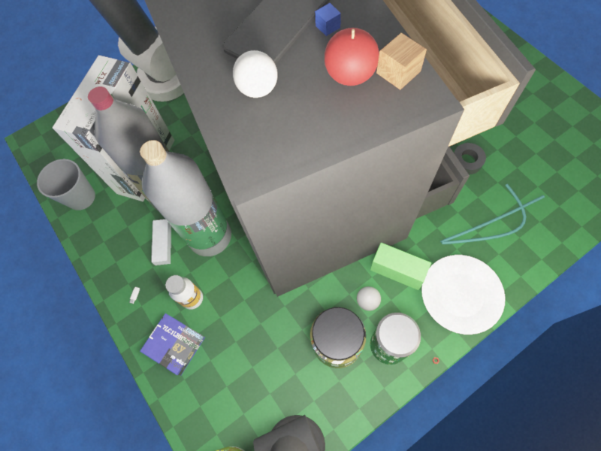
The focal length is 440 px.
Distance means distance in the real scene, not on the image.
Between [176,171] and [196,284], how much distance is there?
0.941 ft

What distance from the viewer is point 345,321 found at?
697mm

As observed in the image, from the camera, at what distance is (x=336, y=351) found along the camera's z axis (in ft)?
2.23

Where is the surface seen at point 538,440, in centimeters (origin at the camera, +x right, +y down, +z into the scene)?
(41.5, 37.4, 77.4)

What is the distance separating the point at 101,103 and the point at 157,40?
0.33 m

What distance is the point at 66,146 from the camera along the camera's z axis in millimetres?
981

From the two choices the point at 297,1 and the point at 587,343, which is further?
the point at 587,343

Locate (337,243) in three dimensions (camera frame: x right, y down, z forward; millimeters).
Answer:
(59, 28, 700)

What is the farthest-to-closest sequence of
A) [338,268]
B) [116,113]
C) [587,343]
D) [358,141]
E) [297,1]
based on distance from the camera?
[587,343]
[338,268]
[116,113]
[297,1]
[358,141]

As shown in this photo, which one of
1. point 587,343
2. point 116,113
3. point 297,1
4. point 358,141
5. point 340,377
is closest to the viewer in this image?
point 358,141

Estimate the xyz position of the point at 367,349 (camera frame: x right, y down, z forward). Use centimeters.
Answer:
(11.8, 21.7, 77.5)

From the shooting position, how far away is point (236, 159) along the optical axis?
481 millimetres

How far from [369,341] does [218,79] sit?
19.92 inches

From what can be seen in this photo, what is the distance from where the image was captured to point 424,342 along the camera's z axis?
0.78 metres

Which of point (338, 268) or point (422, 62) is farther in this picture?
point (338, 268)

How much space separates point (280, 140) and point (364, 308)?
1.309 ft

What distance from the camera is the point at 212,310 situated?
81.9cm

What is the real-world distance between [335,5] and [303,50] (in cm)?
8.3

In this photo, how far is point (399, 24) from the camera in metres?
0.54

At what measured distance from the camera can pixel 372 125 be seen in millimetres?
488

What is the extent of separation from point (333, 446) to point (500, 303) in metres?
0.38

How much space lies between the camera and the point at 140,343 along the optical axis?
803 millimetres
